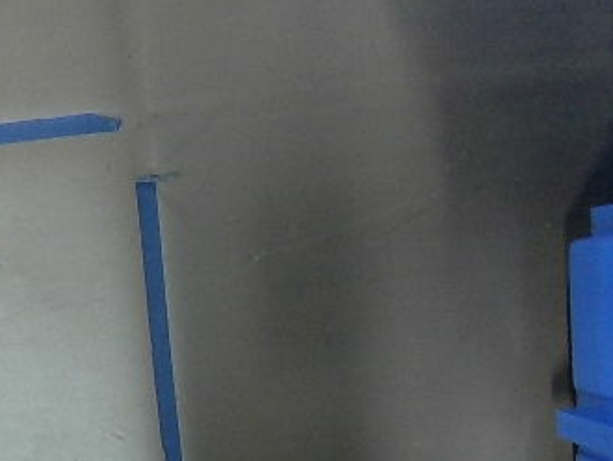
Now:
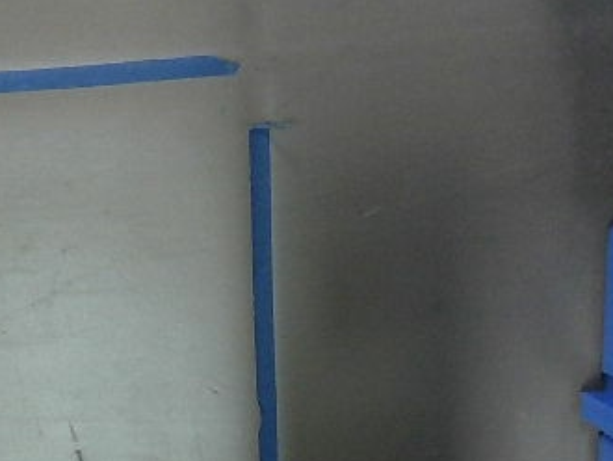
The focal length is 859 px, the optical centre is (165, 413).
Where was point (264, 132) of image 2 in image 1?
[150, 185]
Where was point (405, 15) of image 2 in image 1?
[276, 70]
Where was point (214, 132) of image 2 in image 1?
[101, 186]
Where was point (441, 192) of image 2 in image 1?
[322, 235]
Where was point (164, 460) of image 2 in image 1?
out of view
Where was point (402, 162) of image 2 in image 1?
[283, 208]
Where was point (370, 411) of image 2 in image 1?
[271, 449]
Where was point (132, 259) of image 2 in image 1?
[29, 312]
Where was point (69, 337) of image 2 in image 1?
out of view
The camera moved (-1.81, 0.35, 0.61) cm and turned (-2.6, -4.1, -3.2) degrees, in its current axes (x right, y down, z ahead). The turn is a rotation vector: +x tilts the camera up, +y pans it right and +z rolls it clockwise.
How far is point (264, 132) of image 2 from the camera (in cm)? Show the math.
In image 1: (150, 185)
Lens distortion: small
With the camera's turn undone = (150, 185) rotated by (2.6, 4.1, 3.2) degrees = (226, 144)
Shift in x = 226 - 264 = -38 px
Pixels from centre = 226 - 165 = 61 px
Depth = (focal length · move right - pixels from centre · move ahead) / shift = (859 · (-1.81) - 61 · 0.61) / (-38) = (-1554.79 - 37.21) / (-38) = -1592 / (-38) = 41.9 cm
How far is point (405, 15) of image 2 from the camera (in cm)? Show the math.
In image 1: (276, 70)
Lens distortion: small
With the camera's turn undone = (276, 70) rotated by (2.6, 4.1, 3.2) degrees = (363, 28)
Shift in x = 363 - 405 = -42 px
Pixels from centre = 363 - 165 = 198 px
Depth = (focal length · move right - pixels from centre · move ahead) / shift = (859 · (-1.81) - 198 · 0.61) / (-42) = (-1554.79 - 120.78) / (-42) = -1675.57 / (-42) = 39.9 cm
